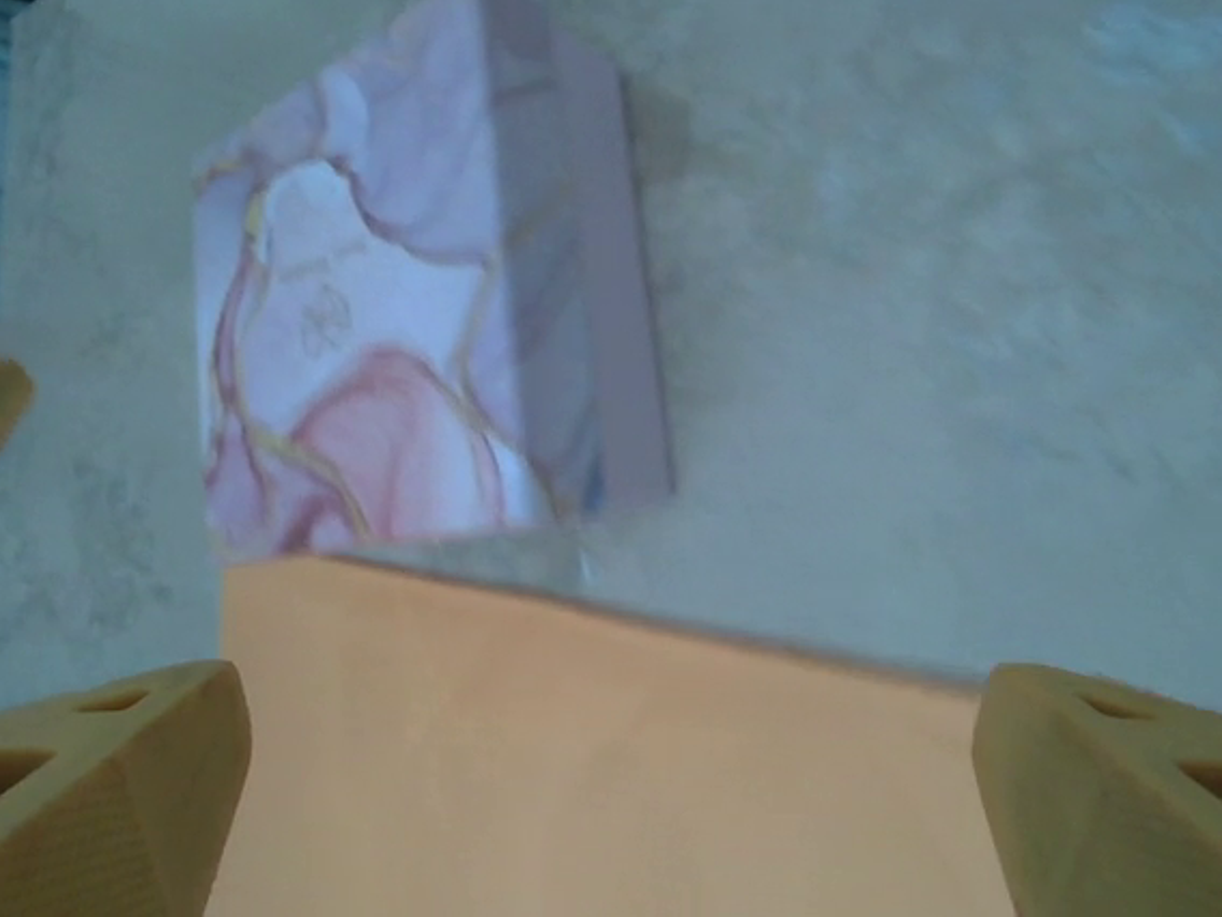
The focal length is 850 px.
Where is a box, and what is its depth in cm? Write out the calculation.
Pixel: (416, 317)
Edges: (383, 36), (445, 536)
Apparent size = sqrt((445 - 383)^2 + (536 - 36)^2) = 504 px
Actual size ≈ 14.5 cm
Depth = focal length * actual size / apparent size = 850 * 14.5 / 504 = 24.5 cm
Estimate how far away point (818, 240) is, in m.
0.24
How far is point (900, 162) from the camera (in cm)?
22.3
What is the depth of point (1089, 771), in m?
0.07
